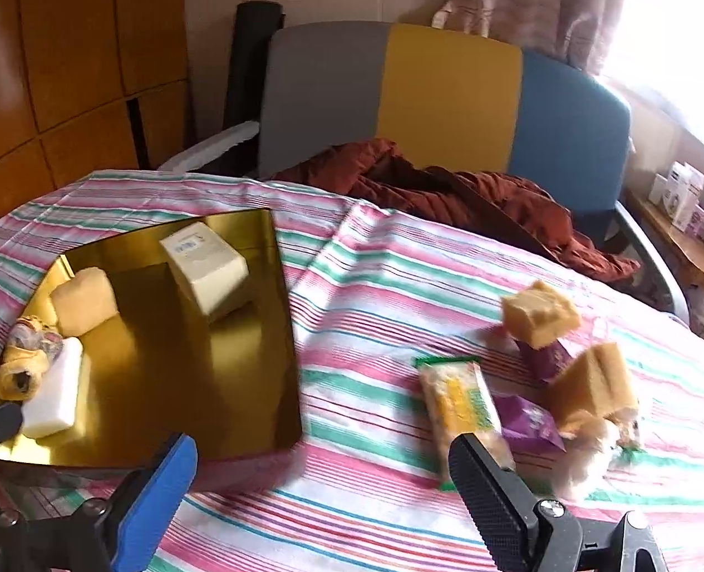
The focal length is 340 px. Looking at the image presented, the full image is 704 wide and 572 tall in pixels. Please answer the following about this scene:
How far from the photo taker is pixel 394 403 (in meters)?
0.25

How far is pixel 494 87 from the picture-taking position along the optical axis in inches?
30.72

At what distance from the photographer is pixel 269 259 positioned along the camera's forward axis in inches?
14.64

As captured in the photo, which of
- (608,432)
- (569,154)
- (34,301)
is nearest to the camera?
(608,432)

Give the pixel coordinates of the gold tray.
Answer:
(288,340)

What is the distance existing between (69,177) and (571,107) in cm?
152.4

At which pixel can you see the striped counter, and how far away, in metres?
(352, 551), 0.158 metres

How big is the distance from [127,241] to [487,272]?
43.2 centimetres

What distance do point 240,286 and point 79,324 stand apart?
6.94 inches

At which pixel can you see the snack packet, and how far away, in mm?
(460,395), 238 mm

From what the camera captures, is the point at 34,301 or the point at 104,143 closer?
the point at 34,301

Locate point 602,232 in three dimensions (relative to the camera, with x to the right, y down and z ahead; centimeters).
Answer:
(77.7, -19.8, 84.4)

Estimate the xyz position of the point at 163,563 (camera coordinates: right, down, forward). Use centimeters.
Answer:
(-11.4, 16.6, 13.3)

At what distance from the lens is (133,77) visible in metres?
0.91

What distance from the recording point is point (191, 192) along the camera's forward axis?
0.53m

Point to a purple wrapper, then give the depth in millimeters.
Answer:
(530,423), 206 millimeters

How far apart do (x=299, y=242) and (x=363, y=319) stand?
0.473 feet

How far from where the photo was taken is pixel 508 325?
1.026 ft

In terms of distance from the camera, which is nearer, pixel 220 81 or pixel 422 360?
pixel 422 360

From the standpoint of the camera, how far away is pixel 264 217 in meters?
0.36

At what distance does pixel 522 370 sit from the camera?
289mm
